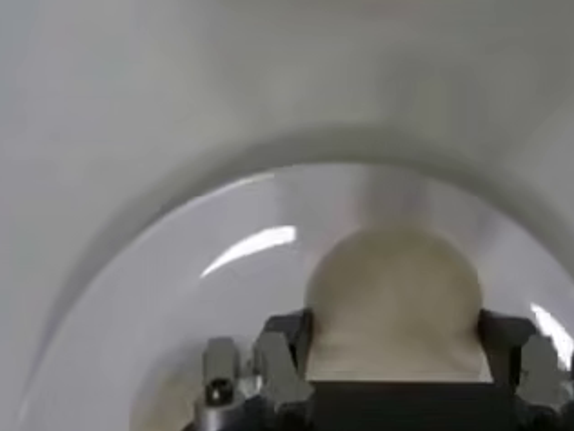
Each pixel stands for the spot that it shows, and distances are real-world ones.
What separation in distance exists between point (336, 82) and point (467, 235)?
0.373 feet

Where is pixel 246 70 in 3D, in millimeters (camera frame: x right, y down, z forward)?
(-22, -83, 340)

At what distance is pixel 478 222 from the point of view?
314 millimetres

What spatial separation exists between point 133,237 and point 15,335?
80mm

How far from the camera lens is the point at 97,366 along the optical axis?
12.74 inches

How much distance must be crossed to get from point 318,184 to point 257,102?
63mm

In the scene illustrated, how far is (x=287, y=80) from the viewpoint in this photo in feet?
1.11

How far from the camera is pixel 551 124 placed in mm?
331

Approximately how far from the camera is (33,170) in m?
0.34

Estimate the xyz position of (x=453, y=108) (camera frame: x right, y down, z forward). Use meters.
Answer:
(0.097, -0.062, 0.334)

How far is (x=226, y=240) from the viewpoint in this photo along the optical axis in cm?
32.1

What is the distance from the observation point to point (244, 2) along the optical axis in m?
0.34

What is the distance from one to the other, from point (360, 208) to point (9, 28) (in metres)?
0.22

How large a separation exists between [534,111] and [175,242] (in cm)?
21.6

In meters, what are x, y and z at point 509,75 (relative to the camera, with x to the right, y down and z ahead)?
(0.131, -0.082, 0.333)

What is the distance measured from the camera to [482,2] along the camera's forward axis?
1.098 ft

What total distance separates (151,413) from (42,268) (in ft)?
0.32

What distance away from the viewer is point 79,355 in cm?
32.1
